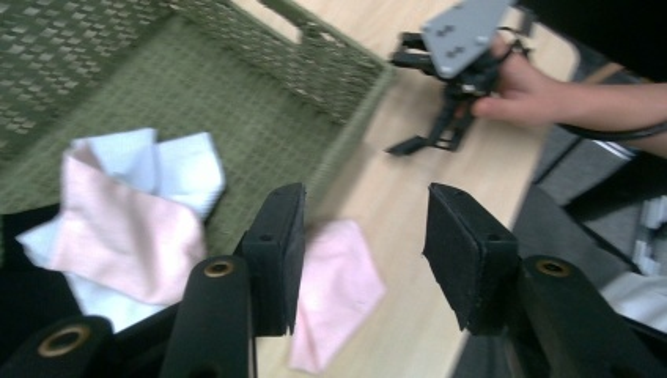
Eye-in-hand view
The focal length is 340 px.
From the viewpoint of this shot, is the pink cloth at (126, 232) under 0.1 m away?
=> No
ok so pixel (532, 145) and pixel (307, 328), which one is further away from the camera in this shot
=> Pixel (532, 145) is more distant.
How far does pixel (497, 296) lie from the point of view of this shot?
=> Somewhere near 0.074 m.
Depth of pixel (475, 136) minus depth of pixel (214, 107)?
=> Roughly 0.055 m farther from the camera.
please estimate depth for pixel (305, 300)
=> Around 0.319 m.
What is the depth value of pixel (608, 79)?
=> The camera is 1.505 m from pixel (608, 79).
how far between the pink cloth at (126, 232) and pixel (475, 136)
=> About 0.371 m, straight-line.
